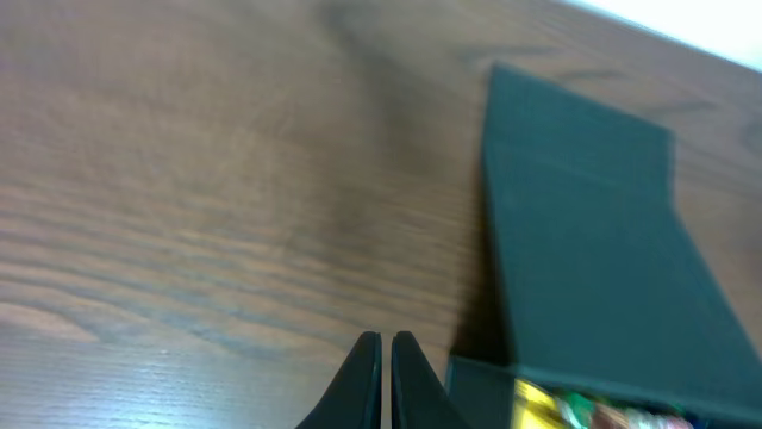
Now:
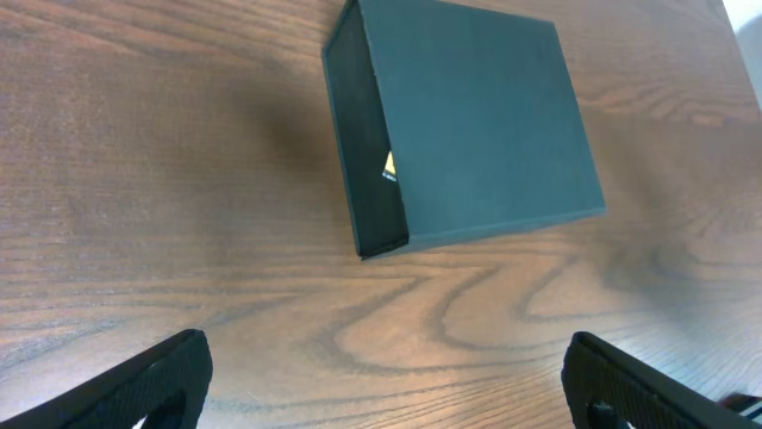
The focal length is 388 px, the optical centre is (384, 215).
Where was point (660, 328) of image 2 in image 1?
out of view
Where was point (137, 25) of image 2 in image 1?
[240, 315]
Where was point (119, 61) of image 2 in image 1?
[211, 364]
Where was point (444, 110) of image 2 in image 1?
out of view
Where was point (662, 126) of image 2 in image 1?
out of view
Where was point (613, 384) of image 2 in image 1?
on the gripper
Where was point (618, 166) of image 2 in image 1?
out of view
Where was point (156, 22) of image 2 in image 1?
[262, 308]
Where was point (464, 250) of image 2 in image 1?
out of view
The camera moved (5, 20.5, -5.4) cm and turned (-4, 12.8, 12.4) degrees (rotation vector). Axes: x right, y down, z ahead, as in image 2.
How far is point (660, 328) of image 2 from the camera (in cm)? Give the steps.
Same point in image 1: out of view, so can't triangulate
Depth: about 45.6 cm
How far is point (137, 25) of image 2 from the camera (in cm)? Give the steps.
Same point in image 1: (240, 315)
Lens distortion: small
With the camera's turn undone = (240, 315) rotated by (4, -12.8, -12.4) degrees = (161, 337)
Disparity in y = 337 - 25 = 312 px
Pixels from centre = 337 - 215 = 122 px
Depth = (focal length * move down - pixels from centre * move ahead) / disparity = (388 * 20.5 - 122 * (-5.4)) / 312 = (7954 - (-658.8)) / 312 = 8612.8 / 312 = 27.6 cm
